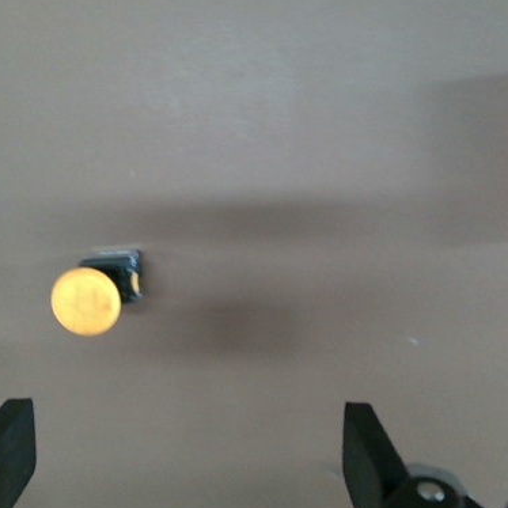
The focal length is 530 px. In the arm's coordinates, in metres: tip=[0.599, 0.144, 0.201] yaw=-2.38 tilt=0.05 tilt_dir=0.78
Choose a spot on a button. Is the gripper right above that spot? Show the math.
Button: pixel (87, 299)
Going straight down, the gripper lands at: (225, 275)
Offset right in the image ≈ -0.074 m
Offset up in the image ≈ 0.002 m
Image right, in the arm's axes = (cos(yaw), sin(yaw)) = (cos(-2.38), sin(-2.38)) = (-0.724, -0.690)
Image up, in the arm's axes = (-sin(yaw), cos(yaw)) = (0.690, -0.724)
Move = offset right × image right + offset up × image up = -0.074 × (-0.724, -0.690) + 0.002 × (0.690, -0.724) = (0.055, 0.050) m
Goal = tip + move = (0.599, 0.144) + (0.055, 0.050) = (0.654, 0.194) m
Distance to move = √(0.055² + 0.050²) = 0.074 m
Lined up (within 0.02 m)? 0.074 ≥ 0.02, so no
